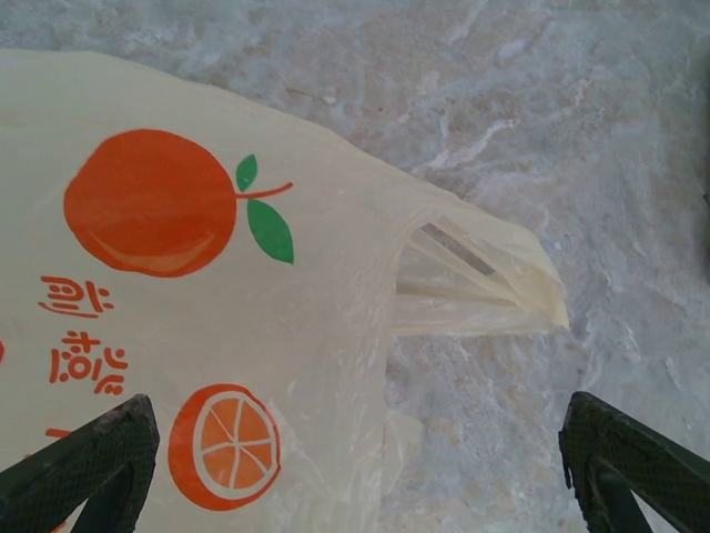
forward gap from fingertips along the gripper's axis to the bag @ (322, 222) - 0.162 m
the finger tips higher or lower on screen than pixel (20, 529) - Higher
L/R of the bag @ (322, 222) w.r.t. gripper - Left
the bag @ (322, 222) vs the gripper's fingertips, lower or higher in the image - Higher
